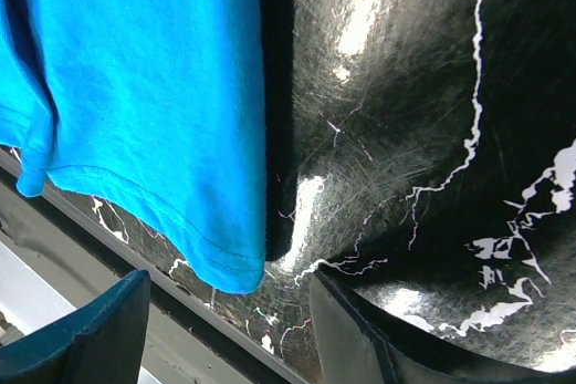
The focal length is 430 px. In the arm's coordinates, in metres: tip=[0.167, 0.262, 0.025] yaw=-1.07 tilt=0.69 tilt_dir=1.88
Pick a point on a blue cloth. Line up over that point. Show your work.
Blue cloth: at (113, 65)
Where the gripper would land: (237, 271)
Gap right in the picture ≈ -0.055 m
Gap up in the picture ≈ 0.058 m
Picture right, in the arm's axes = (cos(yaw), sin(yaw)) = (cos(-1.07), sin(-1.07)) = (0.480, -0.877)
Picture up, in the arm's axes = (-sin(yaw), cos(yaw)) = (0.877, 0.480)
Move = gap right × picture right + gap up × picture up = -0.055 × (0.480, -0.877) + 0.058 × (0.877, 0.480) = (0.024, 0.076) m
Target = tip + move = (0.167, 0.262) + (0.024, 0.076) = (0.191, 0.338) m
Length of the move = √(0.024² + 0.076²) = 0.080 m
Lined up before the move (within 0.02 m)? 0.080 ≥ 0.02, so no
